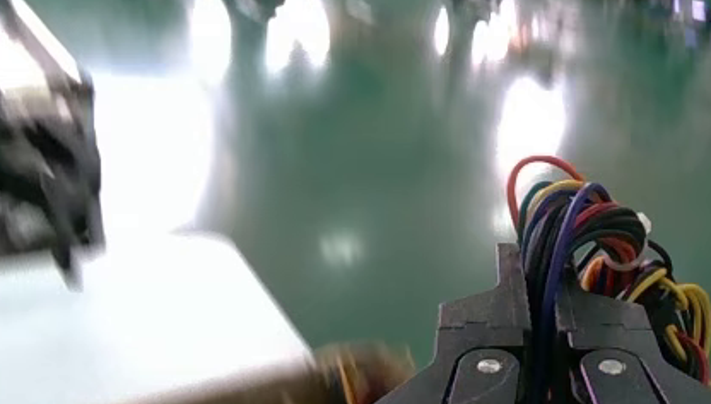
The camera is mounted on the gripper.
<question>Compute the depth of the spot at pixel column 154, row 310 in camera coordinates. Roughly is fine. Write numbers in words.</question>
<answer>One hundred seventeen centimetres</answer>
<question>Out of the spot at pixel column 105, row 375 and the spot at pixel column 330, row 358, which is closer in?</question>
<answer>The spot at pixel column 330, row 358</answer>
<question>What is the depth value of the spot at pixel column 118, row 341? Roughly is fine. Write numbers in words.</question>
<answer>One hundred ten centimetres</answer>
<question>Give me the direct distance from the spot at pixel column 118, row 341 to the spot at pixel column 330, row 358. Roughly is fine. Write numbers in words.</question>
<answer>Fifty-four centimetres</answer>
<question>How much distance lies between the spot at pixel column 154, row 310 and the spot at pixel column 105, row 375, point to point? Roughly is fine. Write numbers in words.</question>
<answer>Fifteen centimetres</answer>
